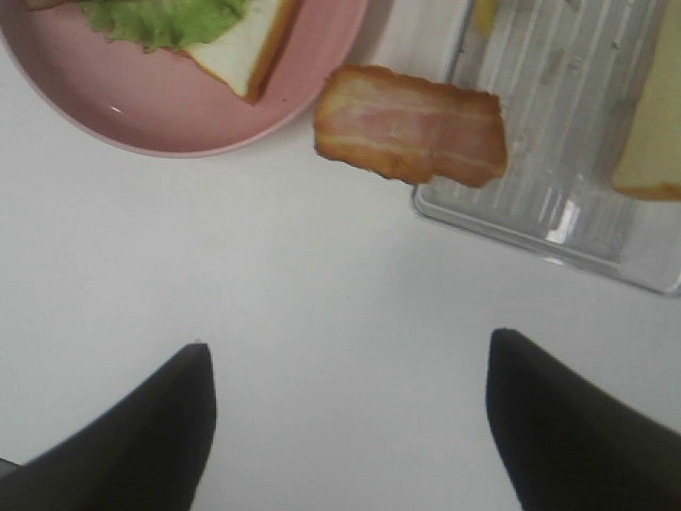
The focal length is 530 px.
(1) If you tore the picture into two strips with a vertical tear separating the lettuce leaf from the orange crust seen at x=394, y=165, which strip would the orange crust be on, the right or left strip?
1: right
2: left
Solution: 1
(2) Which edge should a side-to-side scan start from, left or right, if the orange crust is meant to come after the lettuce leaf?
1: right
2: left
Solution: 2
